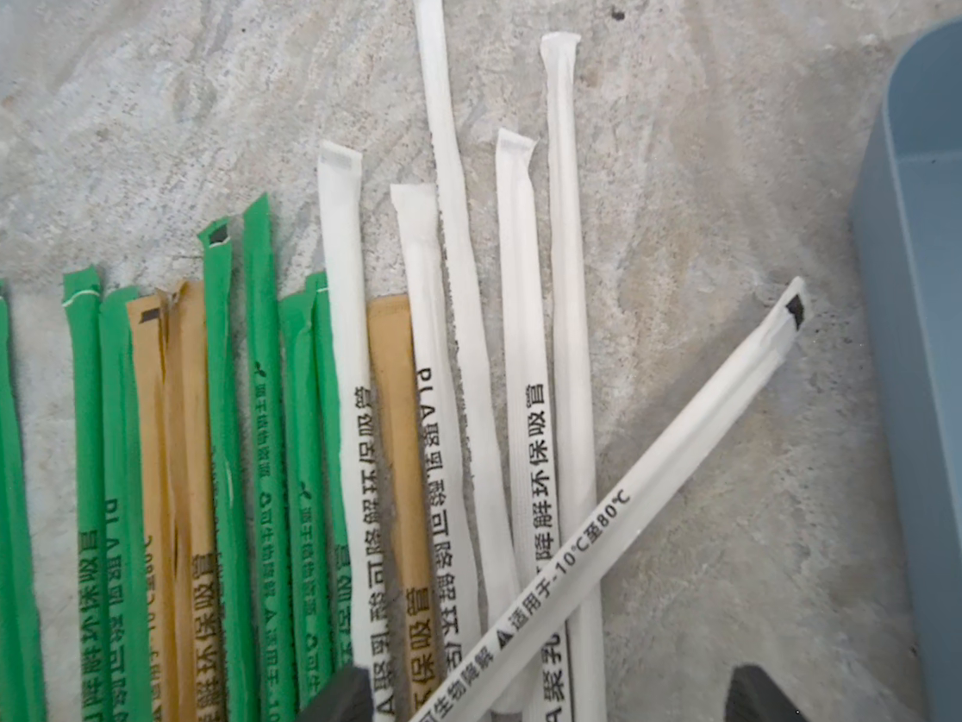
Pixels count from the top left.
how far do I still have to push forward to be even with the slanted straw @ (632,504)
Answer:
0.050 m
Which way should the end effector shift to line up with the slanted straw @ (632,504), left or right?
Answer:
right
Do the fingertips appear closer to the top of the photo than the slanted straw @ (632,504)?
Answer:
no
